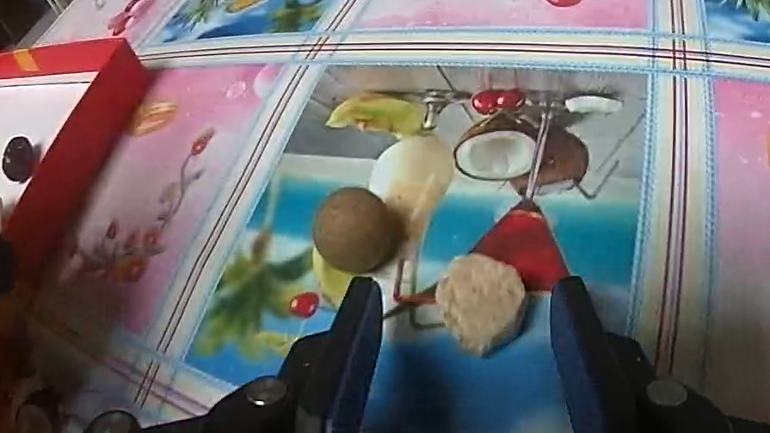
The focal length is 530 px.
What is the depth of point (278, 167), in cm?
17.7
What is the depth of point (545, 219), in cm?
14.2
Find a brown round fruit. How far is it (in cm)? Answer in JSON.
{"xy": [356, 232], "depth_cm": 13.6}
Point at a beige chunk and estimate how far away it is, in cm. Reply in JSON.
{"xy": [480, 294], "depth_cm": 12.0}
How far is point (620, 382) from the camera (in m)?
0.08
